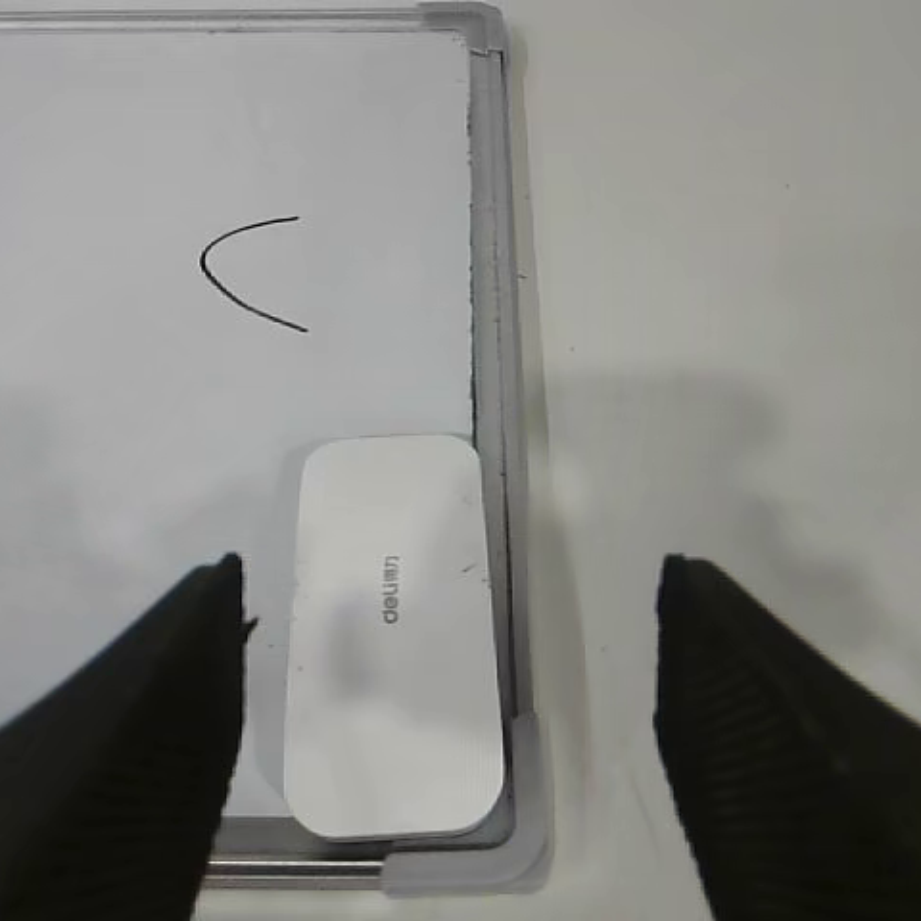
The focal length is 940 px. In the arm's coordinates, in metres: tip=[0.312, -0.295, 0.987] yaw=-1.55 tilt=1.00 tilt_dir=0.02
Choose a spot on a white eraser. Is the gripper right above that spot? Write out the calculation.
White eraser: at (392, 637)
Going straight down, the gripper lands at: (436, 848)
Error right in the picture: about -0.013 m
Error up in the picture: about 0.055 m
Picture right, in the arm's axes = (cos(yaw), sin(yaw)) = (cos(-1.55), sin(-1.55)) = (0.021, -1.000)
Picture up, in the arm's axes = (-sin(yaw), cos(yaw)) = (1.000, 0.021)
Move = error right * picture right + error up * picture up = -0.013 * (0.021, -1.000) + 0.055 * (1.000, 0.021) = (0.055, 0.014) m
Goal = tip + move = (0.312, -0.295) + (0.055, 0.014) = (0.367, -0.281) m
Length of the move = sqrt(0.055^2 + 0.014^2) = 0.057 m
Lined up (within 0.02 m)? 0.057 >= 0.02, so no
